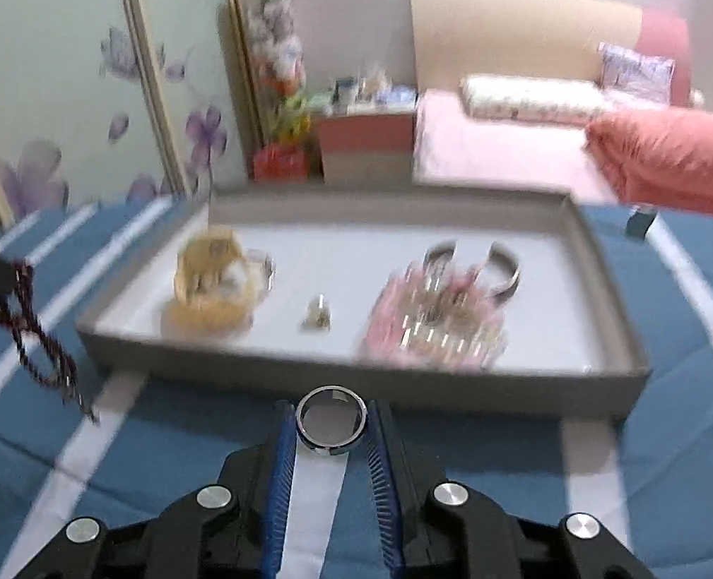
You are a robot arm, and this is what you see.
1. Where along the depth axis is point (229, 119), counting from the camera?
76.2 in
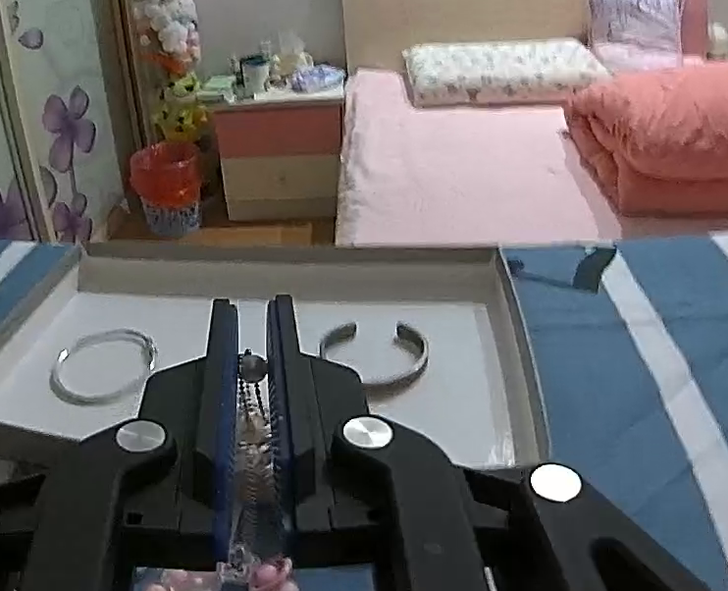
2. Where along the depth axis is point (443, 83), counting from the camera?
68.7 in
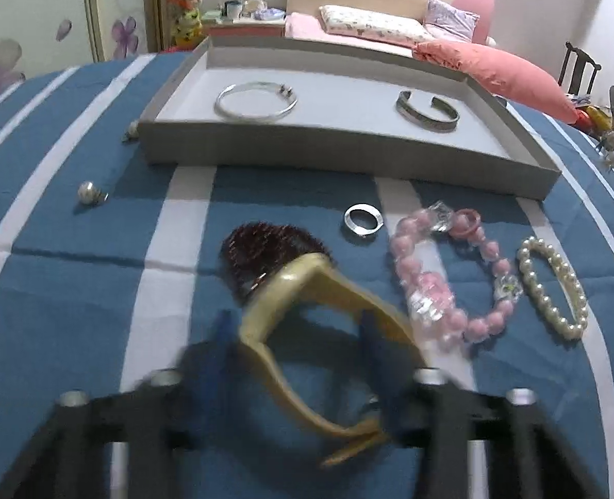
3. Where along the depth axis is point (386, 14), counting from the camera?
64.2 in
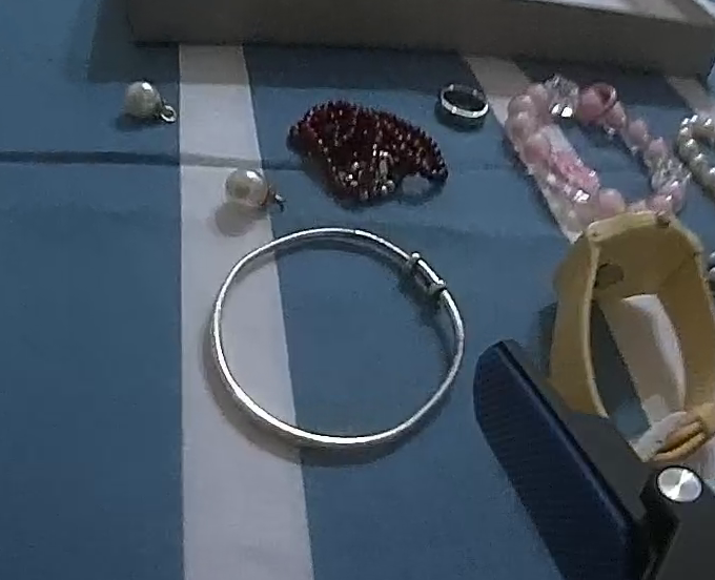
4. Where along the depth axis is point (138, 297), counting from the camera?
6.7 in
